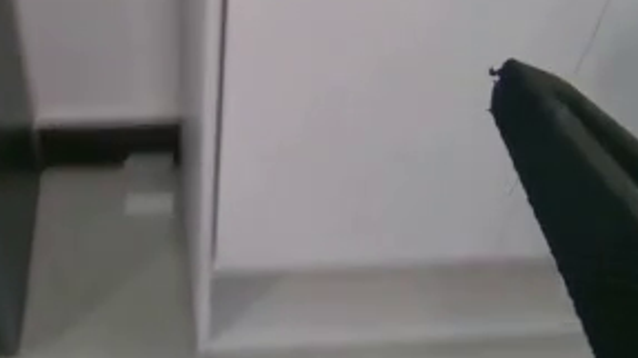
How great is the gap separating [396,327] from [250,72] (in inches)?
15.05

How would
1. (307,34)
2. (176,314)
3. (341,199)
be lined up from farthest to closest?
(176,314)
(341,199)
(307,34)

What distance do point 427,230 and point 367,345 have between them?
190 millimetres

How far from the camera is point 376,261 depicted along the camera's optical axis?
0.662 meters

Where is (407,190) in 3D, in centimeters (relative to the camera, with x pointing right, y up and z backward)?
(6.6, -0.8, -60.0)

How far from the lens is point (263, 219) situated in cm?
59.2

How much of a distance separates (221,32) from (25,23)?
335 mm

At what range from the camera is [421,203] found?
0.615m

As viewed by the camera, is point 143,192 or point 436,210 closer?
point 436,210

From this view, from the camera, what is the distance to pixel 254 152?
537mm

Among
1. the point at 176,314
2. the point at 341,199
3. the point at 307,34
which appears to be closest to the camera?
the point at 307,34

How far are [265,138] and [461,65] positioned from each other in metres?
0.142

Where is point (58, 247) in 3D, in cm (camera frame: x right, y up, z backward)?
(-29.0, -7.9, -78.5)

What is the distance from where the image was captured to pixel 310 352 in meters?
0.765

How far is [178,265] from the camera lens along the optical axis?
2.612ft

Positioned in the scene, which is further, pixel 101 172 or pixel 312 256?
pixel 101 172

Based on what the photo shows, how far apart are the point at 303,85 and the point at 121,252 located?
39.3 cm

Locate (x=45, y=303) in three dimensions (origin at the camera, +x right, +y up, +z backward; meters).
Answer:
(-0.289, -0.134, -0.746)

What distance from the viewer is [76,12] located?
2.270 feet

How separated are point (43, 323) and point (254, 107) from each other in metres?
0.385

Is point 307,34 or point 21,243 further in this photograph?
point 21,243

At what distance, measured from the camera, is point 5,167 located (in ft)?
2.061

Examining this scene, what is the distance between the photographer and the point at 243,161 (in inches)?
21.36
